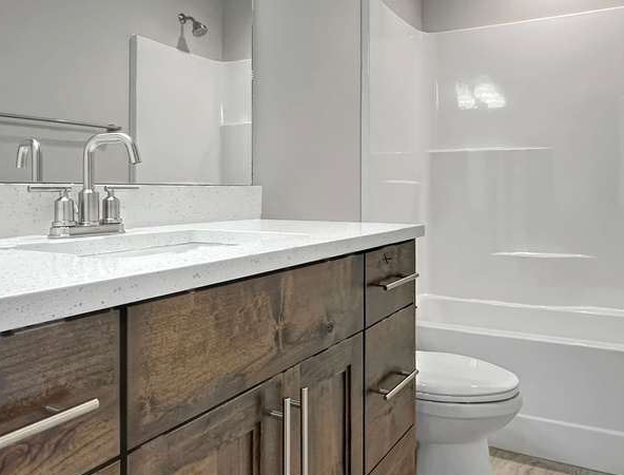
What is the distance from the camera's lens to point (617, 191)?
258 cm

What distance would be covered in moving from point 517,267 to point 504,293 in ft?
0.50

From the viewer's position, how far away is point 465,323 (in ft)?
9.36

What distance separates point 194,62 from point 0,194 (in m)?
0.65

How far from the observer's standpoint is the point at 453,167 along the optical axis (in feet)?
9.78

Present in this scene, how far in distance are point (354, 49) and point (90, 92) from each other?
4.21 feet

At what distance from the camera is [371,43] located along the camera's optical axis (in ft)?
7.66

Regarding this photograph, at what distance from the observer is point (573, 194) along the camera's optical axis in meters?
2.69

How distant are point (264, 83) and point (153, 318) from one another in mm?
1260

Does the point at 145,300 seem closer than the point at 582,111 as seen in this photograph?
Yes

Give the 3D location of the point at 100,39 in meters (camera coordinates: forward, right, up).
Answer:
(1.30, -0.48, 0.45)

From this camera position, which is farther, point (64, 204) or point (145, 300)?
point (64, 204)

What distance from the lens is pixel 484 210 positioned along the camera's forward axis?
2.91 m

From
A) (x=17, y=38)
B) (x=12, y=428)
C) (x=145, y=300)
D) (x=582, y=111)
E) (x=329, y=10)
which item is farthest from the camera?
(x=582, y=111)

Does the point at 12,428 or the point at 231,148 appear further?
the point at 231,148

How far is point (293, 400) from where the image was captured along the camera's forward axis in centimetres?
93

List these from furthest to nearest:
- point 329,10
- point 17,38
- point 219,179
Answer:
point 329,10 → point 219,179 → point 17,38

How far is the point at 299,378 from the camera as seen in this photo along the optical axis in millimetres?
952

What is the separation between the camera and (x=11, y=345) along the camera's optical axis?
0.54 m

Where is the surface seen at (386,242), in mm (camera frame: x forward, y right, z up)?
(1234, 166, -9)

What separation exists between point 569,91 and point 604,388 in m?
1.45

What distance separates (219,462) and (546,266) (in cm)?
238

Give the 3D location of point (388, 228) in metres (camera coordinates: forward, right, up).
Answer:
(1.30, 0.18, 0.02)
